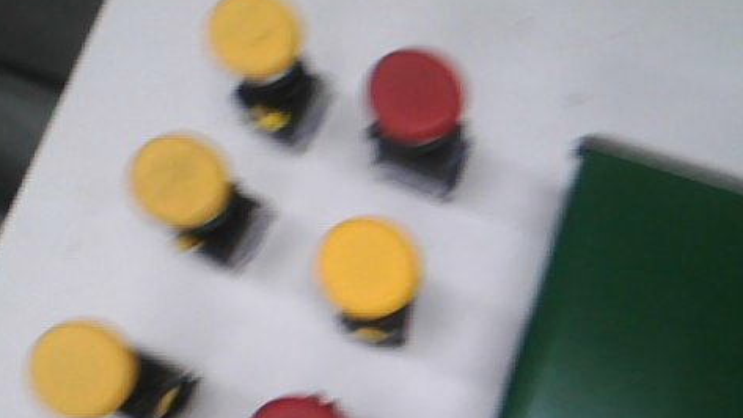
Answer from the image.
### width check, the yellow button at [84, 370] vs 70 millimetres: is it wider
Nope.

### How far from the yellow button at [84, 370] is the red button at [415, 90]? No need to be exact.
About 156 millimetres.

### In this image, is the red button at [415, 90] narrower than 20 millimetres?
Nope.

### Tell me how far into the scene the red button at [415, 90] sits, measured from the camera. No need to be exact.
About 286 millimetres.

